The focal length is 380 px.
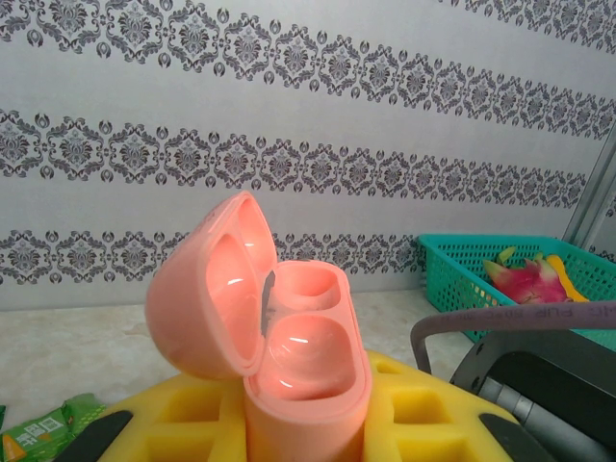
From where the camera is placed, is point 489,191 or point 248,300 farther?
point 489,191

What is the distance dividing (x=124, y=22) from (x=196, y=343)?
436mm

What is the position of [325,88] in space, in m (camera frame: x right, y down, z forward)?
(0.031, -0.188, 0.486)

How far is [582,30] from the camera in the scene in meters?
0.585

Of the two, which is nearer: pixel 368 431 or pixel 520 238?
pixel 368 431

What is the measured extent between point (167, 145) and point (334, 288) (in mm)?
408

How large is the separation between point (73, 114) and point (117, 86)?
5.6 cm

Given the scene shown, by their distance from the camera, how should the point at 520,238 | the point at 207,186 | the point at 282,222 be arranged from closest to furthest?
the point at 207,186
the point at 282,222
the point at 520,238

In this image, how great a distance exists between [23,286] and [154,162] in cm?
22.0

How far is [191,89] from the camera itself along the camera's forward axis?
17.05 inches

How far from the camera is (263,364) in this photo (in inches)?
2.69

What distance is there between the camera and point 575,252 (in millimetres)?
701

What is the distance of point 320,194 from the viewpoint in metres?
0.544

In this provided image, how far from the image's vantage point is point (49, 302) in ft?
1.549

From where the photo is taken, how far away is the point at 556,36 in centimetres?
57.3

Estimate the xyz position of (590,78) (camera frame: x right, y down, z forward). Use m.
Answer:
(0.485, -0.262, 0.629)

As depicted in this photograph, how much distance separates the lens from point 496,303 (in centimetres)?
48.3

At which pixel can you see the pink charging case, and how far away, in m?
(308, 371), 0.070 m
